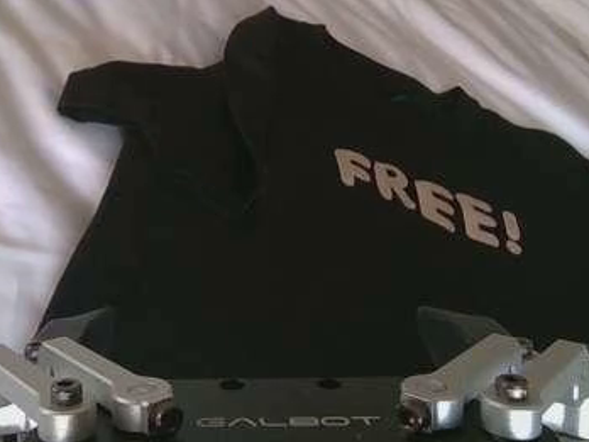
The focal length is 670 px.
From where the picture was taken, the black T-shirt seen at (364, 246) is about 47.6 centimetres away.
Comparing pixel (374, 307) and pixel (456, 182), the smaller distance from the camera belongs to pixel (374, 307).
The Euclidean distance from pixel (456, 182) to the black T-shirt seen at (364, 246) measures 16.7 centimetres.
Comparing pixel (481, 87) and pixel (347, 197), the smaller distance from the camera belongs to pixel (347, 197).
Measured point to point, pixel (374, 307) and pixel (347, 197) are 10.1 centimetres apart.
